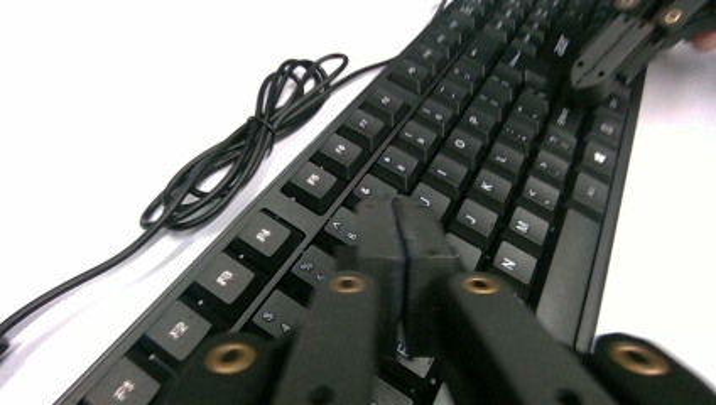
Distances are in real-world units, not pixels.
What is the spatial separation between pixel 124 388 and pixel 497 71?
21.0 centimetres

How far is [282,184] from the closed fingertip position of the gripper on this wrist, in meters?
0.050

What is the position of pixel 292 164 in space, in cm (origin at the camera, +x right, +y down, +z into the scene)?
(-2.6, -1.5, 14.8)

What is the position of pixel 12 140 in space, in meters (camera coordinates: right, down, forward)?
(-0.153, -0.027, 0.162)

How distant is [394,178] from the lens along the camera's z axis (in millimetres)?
149

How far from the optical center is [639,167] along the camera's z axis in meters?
0.198

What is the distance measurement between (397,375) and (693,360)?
121mm

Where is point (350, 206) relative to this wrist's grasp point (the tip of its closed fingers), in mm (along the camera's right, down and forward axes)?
(-13, -6, 26)

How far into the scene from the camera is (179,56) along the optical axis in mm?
207

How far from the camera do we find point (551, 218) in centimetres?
14.9

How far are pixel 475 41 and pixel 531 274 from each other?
0.144m

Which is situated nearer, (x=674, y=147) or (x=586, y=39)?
(x=674, y=147)

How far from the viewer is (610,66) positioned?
176mm

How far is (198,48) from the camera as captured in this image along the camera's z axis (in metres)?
0.214

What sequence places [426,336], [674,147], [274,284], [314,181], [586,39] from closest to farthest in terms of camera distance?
[426,336] → [274,284] → [314,181] → [674,147] → [586,39]

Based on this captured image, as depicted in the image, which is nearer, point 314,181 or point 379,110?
point 314,181

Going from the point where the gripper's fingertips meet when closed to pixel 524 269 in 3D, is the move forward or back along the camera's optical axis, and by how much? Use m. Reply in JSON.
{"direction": "forward", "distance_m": 0.020}

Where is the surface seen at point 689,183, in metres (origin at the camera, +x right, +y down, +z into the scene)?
(0.179, -0.010, 0.197)

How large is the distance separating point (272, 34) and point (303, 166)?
12.8 centimetres

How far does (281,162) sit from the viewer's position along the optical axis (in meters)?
0.172

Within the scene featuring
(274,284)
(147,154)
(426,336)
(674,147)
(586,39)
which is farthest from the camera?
(586,39)

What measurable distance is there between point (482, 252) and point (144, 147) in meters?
0.154

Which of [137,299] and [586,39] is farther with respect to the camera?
[586,39]

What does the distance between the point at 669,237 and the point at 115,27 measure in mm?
319

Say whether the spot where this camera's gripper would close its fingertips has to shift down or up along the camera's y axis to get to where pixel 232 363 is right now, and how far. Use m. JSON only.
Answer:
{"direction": "down", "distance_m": 0.016}

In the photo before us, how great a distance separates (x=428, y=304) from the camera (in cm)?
7.8

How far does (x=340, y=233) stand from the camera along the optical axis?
0.130 meters
